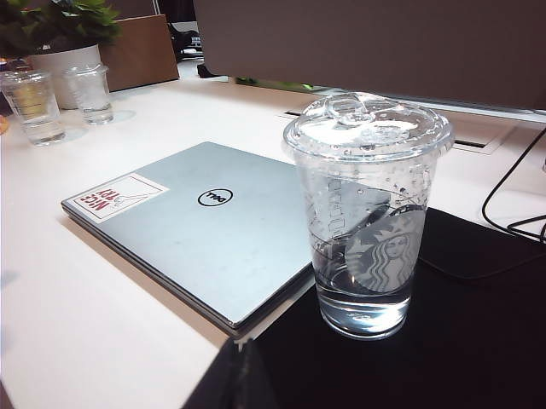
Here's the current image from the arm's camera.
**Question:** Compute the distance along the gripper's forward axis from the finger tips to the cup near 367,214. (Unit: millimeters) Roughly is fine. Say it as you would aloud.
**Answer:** one hundred eighteen millimetres

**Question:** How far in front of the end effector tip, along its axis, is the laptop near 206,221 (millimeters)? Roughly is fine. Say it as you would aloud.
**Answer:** two hundred seventy millimetres

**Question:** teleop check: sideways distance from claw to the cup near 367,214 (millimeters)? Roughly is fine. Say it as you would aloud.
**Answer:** right fifty-six millimetres

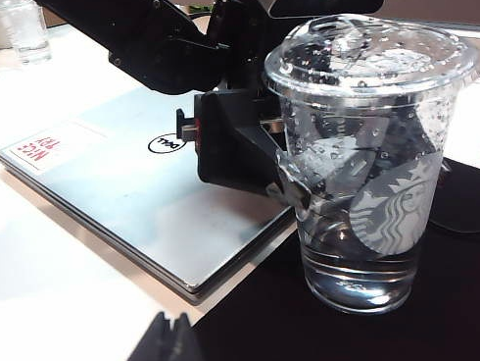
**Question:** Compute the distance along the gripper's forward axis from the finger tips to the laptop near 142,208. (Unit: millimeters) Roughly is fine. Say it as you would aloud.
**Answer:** two hundred twenty-two millimetres

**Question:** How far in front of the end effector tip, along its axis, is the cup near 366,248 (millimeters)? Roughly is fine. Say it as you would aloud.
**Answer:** one hundred eight millimetres

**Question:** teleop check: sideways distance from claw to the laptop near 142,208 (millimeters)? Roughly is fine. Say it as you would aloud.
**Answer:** left fifty-four millimetres

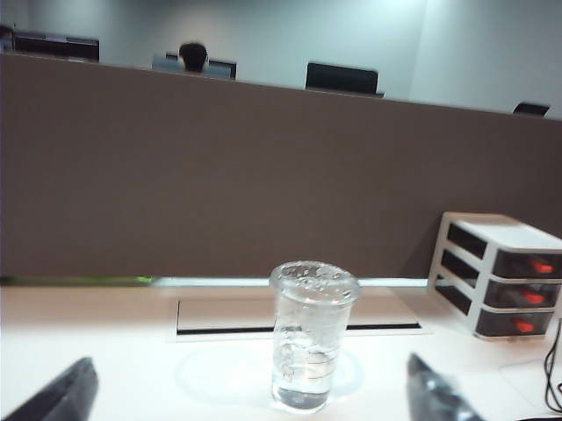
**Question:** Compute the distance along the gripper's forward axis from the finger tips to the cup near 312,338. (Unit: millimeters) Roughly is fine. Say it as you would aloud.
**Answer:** two hundred twenty-five millimetres

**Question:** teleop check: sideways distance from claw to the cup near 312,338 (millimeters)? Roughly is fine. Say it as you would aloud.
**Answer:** right thirty-one millimetres

